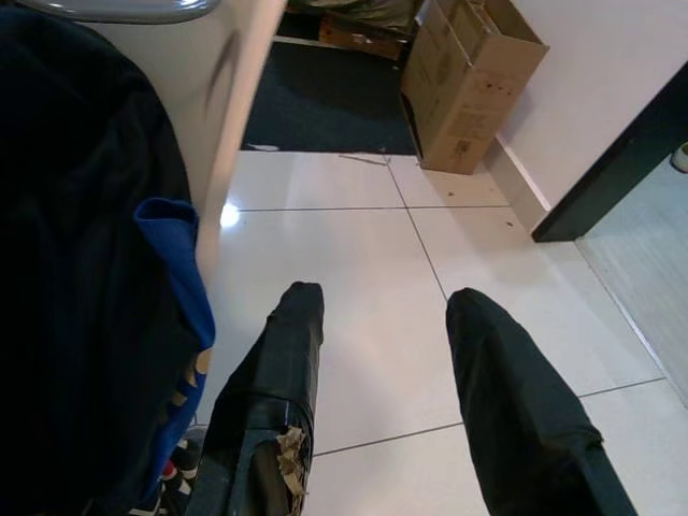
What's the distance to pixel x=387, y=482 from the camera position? 76.9 centimeters.
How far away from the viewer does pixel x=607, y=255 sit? 127.5 centimeters.
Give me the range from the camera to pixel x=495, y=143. 135.5 centimeters.
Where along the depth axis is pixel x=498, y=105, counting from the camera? 116.3 centimeters.
